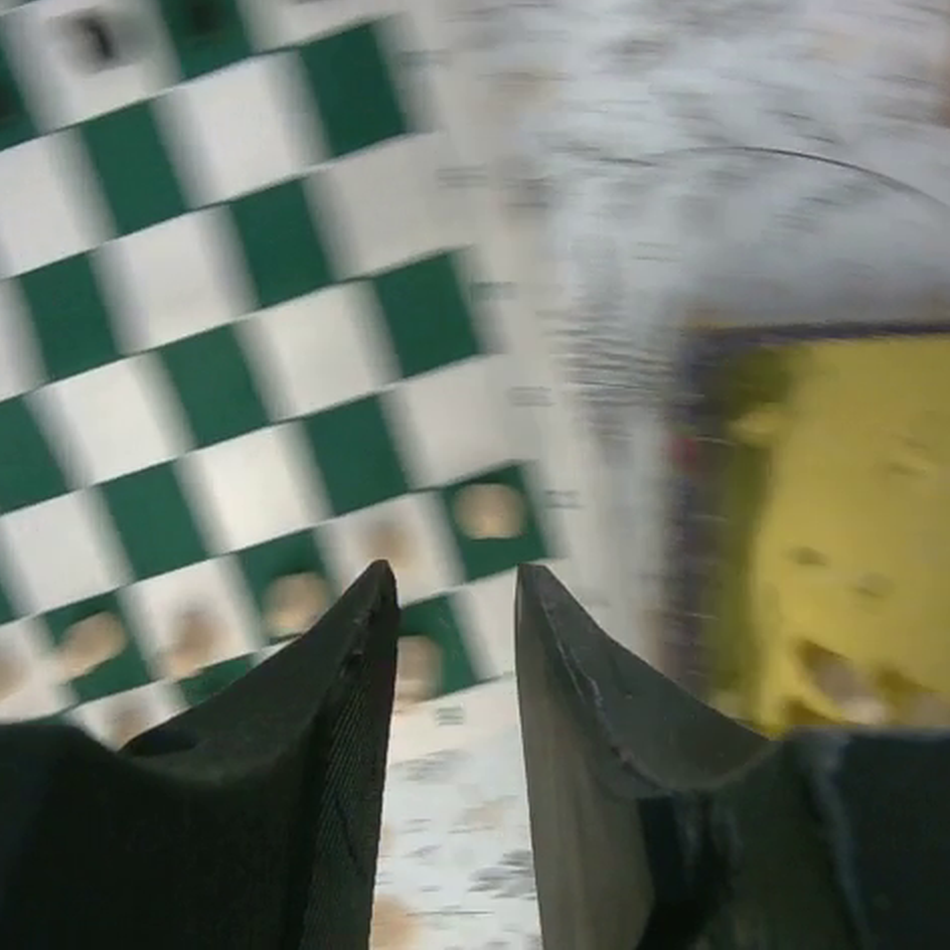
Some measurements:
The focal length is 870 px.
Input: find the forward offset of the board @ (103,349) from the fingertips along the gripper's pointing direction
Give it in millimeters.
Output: About 135 mm.
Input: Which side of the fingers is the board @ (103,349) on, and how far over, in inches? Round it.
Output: Looks like 5 in to the left.
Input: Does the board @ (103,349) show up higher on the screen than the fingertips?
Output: Yes.
